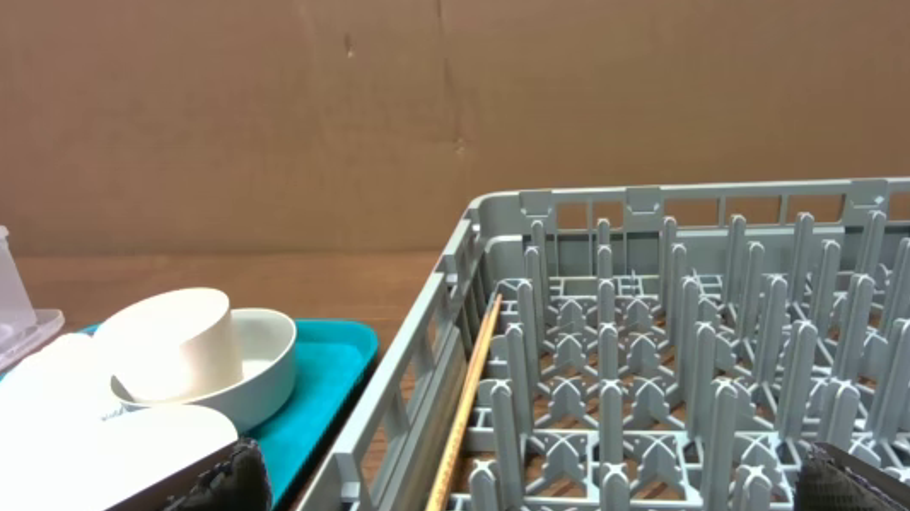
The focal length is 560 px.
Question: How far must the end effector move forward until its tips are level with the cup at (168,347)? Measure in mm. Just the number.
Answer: 206

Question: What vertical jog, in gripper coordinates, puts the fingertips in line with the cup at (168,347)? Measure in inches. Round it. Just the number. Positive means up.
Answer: -4

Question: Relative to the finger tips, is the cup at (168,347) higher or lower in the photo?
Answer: higher

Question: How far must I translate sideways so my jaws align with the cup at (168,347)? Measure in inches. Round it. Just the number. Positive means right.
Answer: -9

